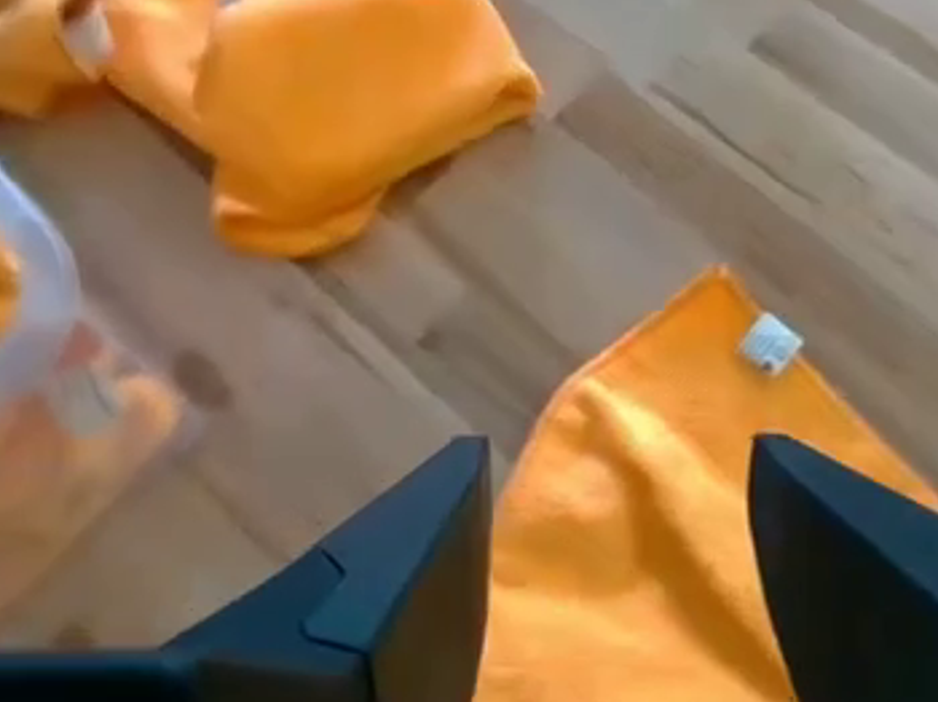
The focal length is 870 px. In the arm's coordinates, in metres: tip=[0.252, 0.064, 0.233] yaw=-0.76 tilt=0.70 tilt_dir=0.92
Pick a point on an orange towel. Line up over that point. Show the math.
Orange towel: pixel (325, 57)
Going straight down, the gripper lands at: (634, 575)
Error right in the picture ≈ -0.123 m
Error up in the picture ≈ 0.203 m
Picture right, in the arm's axes = (cos(yaw), sin(yaw)) = (cos(-0.76), sin(-0.76)) = (0.725, -0.689)
Picture up, in the arm's axes = (-sin(yaw), cos(yaw)) = (0.689, 0.725)
Move = error right × picture right + error up × picture up = -0.123 × (0.725, -0.689) + 0.203 × (0.689, 0.725) = (0.051, 0.232) m
Goal = tip + move = (0.252, 0.064) + (0.051, 0.232) = (0.303, 0.296) m
Distance to move = √(0.051² + 0.232²) = 0.238 m
Lined up already (within 0.02 m)? 0.238 ≥ 0.02, so no
